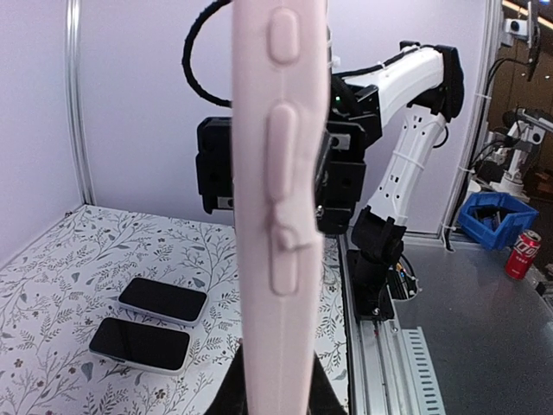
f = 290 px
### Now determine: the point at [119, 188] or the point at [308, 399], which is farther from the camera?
The point at [119, 188] is more distant.

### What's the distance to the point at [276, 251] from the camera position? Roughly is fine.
Roughly 2 inches from the viewpoint.

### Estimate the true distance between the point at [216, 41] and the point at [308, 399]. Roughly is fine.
I'd say 26 inches.

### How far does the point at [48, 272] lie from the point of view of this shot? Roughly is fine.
18 inches.

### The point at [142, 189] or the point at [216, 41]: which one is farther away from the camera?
Looks like the point at [142, 189].

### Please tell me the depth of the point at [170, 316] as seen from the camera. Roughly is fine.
Maybe 16 inches.

